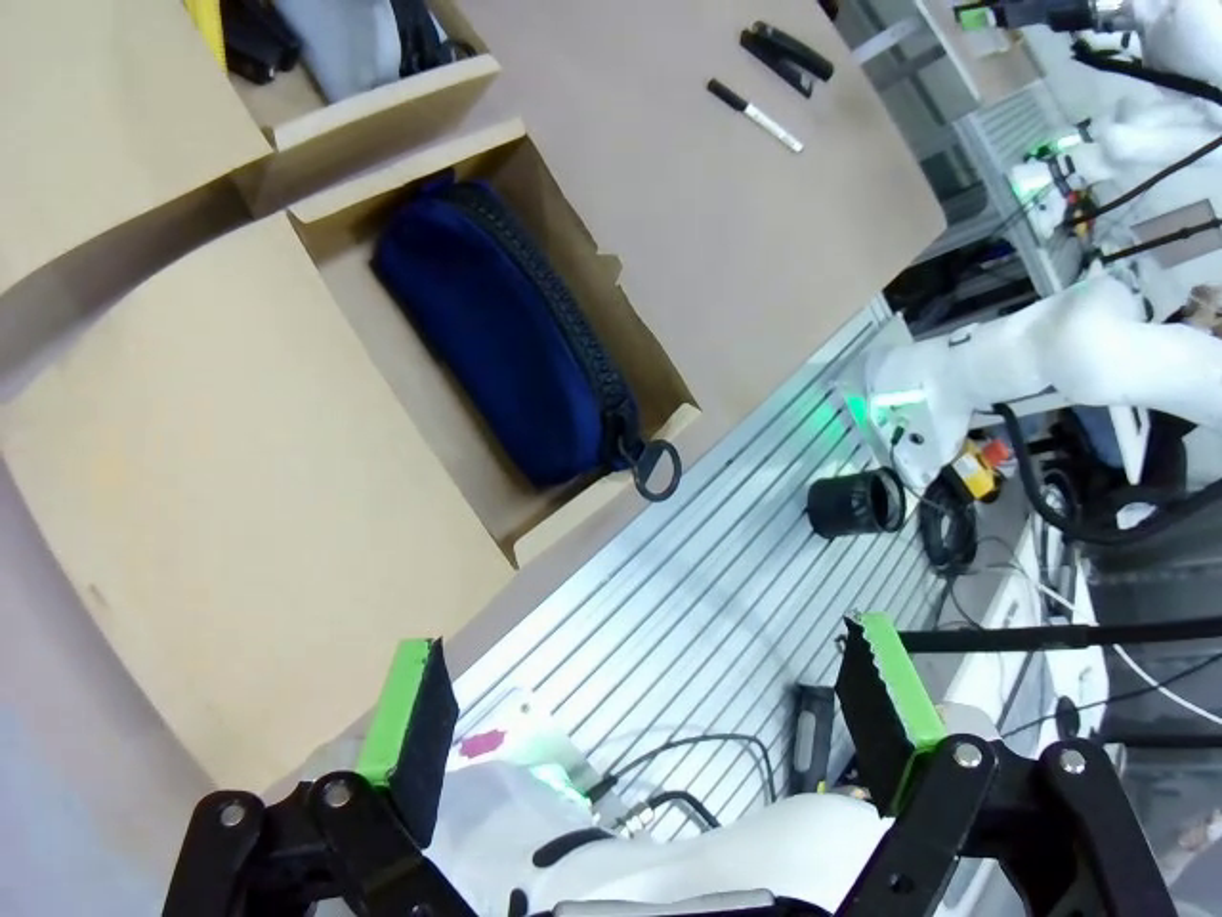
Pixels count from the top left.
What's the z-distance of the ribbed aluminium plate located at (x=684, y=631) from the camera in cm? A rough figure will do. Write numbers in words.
Seventy-three centimetres.
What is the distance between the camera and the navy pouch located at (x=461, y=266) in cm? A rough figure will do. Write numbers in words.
Forty-two centimetres.
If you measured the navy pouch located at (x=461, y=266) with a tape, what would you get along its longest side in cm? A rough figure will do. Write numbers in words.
Twenty-two centimetres.
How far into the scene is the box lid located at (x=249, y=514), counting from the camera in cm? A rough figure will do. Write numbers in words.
Thirty-one centimetres.
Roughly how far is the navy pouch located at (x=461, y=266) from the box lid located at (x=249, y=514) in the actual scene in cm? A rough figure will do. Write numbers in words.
Twenty-one centimetres.
